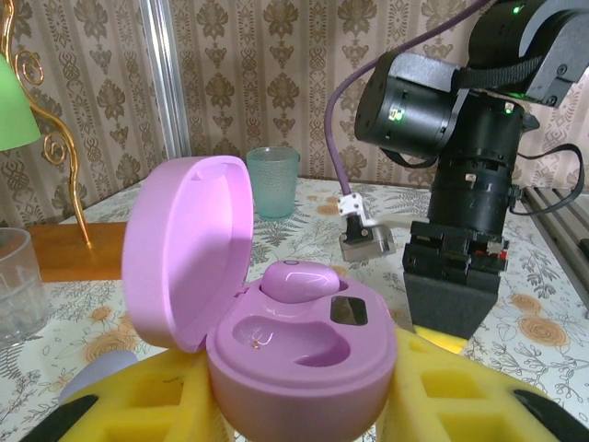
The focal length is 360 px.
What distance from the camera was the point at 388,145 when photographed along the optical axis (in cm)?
26.8

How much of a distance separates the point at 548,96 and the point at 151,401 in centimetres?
28.5

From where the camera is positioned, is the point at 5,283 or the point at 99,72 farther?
the point at 99,72

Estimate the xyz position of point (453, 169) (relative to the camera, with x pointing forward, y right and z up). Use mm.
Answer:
(273, 119, 39)

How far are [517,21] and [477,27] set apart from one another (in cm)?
4.5

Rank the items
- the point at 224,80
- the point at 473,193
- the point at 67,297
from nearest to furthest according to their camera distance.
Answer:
1. the point at 473,193
2. the point at 67,297
3. the point at 224,80

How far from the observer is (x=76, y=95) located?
58.7 cm

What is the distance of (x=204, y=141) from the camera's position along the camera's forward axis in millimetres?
821

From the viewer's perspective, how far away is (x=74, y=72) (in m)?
0.577

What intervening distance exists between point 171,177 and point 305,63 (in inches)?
26.89

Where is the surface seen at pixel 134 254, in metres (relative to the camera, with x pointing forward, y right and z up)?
(0.057, -0.026, -0.005)

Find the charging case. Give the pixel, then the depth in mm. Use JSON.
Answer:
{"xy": [304, 345], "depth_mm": 75}

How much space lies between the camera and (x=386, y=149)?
0.911 ft

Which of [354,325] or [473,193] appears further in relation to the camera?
[473,193]

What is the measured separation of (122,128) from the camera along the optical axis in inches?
27.13

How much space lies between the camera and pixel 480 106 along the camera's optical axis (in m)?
0.264

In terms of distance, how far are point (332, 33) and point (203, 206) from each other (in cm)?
65.2

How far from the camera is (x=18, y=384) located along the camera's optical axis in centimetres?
29.1
